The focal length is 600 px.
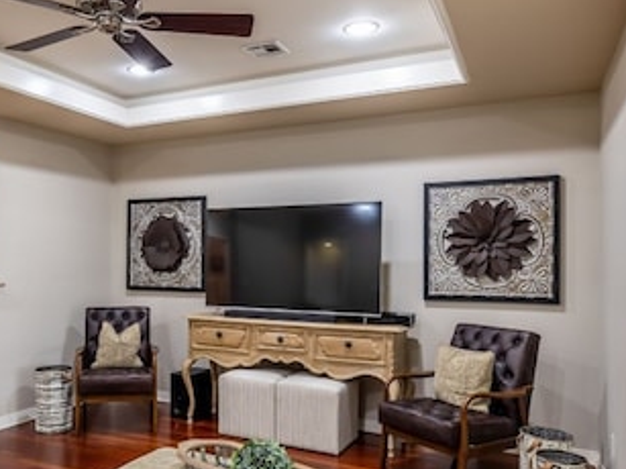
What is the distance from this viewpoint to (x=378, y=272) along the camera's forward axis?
4.32 metres

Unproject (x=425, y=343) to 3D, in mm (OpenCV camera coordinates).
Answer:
(775, 799, 4533)

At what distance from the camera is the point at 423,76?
402 cm

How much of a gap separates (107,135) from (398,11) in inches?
109

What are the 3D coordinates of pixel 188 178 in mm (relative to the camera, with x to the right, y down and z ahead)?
(-1119, -493, 5239)

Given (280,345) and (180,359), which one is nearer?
(280,345)

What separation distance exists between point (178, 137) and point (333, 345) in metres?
2.31

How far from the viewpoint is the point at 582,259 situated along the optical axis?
4225 mm

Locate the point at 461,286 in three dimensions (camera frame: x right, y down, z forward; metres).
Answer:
(1.00, 0.37, 4.44)

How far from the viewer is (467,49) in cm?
331

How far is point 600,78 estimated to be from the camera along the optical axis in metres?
3.90

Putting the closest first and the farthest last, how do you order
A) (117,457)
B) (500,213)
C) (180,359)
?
1. (117,457)
2. (500,213)
3. (180,359)

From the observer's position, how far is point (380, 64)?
4121mm

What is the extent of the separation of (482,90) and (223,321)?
237cm

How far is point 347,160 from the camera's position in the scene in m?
4.80

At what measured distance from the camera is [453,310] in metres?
4.48

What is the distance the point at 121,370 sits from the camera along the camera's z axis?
4295 mm

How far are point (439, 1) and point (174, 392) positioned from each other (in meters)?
3.56

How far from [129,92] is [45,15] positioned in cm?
150

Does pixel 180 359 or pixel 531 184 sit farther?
pixel 180 359

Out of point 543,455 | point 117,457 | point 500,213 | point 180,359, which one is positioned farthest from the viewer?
point 180,359

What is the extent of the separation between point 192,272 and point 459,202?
7.39ft

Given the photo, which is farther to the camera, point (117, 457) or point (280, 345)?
point (280, 345)
